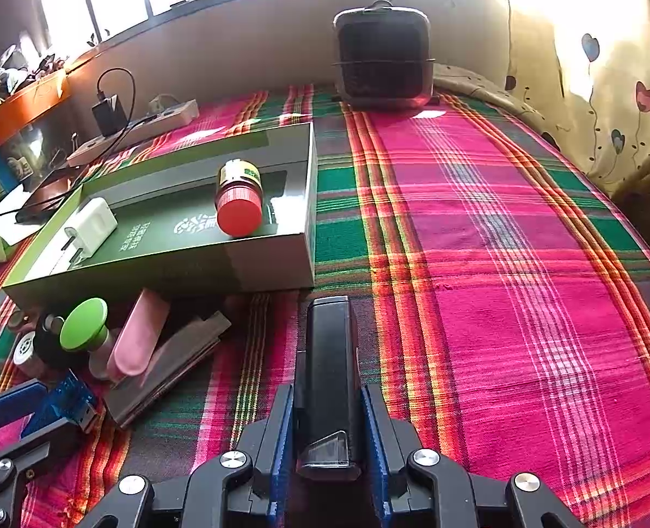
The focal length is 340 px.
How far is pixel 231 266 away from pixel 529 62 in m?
0.589

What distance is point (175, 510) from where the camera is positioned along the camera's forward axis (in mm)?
55

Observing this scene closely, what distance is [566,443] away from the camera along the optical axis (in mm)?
93

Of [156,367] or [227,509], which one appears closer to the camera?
[227,509]

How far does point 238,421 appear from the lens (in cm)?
12.2

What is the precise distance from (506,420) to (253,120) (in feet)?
1.362

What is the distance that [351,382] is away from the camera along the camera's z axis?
0.104 m

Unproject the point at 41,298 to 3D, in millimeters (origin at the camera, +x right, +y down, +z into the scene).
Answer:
(-200, 15, 173)

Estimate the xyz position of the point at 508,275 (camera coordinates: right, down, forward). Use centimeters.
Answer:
(9.9, 0.3, 16.2)

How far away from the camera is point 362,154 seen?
281 mm

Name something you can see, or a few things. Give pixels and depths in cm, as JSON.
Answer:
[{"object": "box", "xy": [163, 267], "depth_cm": 15.9}]

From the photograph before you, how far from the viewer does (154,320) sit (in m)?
0.147

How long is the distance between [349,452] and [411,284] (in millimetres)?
97

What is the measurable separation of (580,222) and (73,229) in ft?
1.247

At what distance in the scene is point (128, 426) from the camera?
12.3cm

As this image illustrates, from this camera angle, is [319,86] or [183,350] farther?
[319,86]

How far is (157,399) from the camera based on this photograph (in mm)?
132

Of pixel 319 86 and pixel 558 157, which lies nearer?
pixel 558 157
